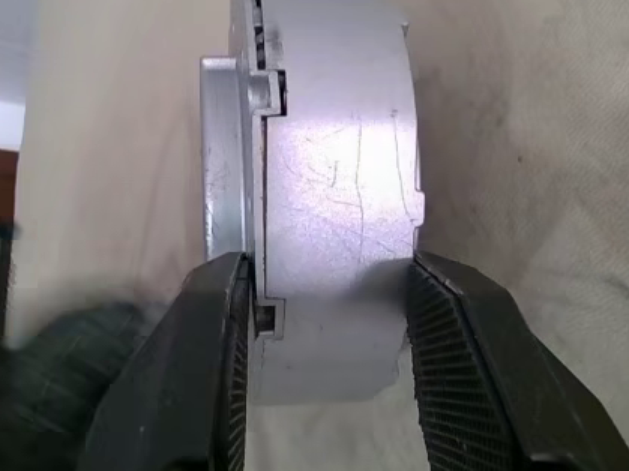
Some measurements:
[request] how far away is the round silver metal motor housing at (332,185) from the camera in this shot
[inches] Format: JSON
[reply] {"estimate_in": 3.6}
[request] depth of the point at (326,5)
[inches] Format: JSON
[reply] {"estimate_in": 4.0}
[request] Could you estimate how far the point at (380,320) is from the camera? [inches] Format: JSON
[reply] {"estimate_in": 3.8}
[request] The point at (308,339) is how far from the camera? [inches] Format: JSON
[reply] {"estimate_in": 3.8}
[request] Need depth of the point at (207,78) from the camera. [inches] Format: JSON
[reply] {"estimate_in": 4.5}
